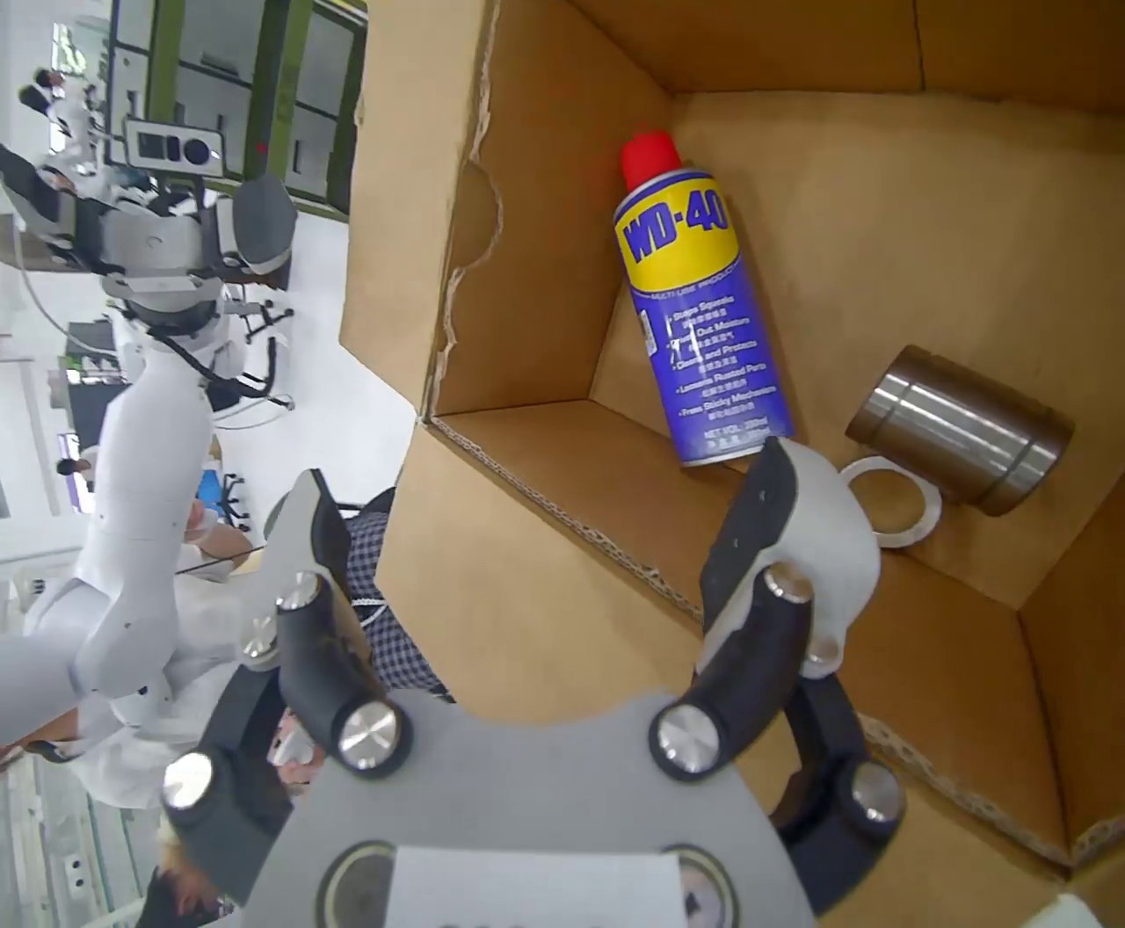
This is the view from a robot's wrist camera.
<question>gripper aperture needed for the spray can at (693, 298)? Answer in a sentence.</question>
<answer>The spray can at (693, 298) is roughly 0.063 m across.</answer>
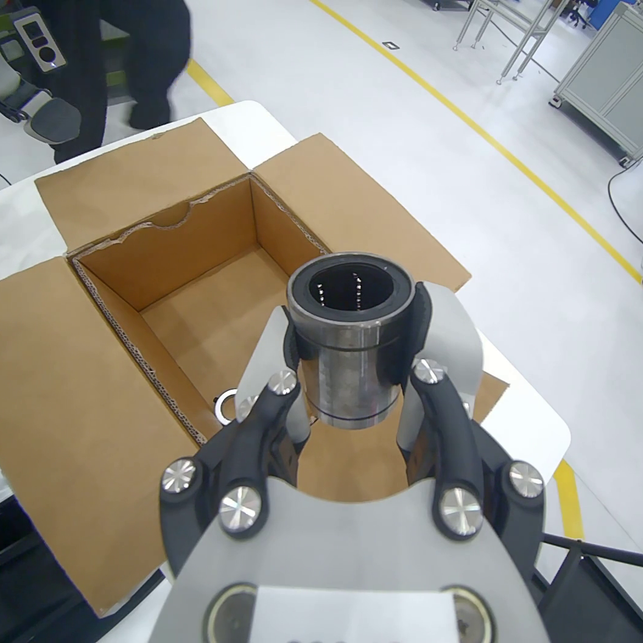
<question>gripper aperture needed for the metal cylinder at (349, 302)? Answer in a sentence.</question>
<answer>The metal cylinder at (349, 302) is roughly 0.041 m across.</answer>
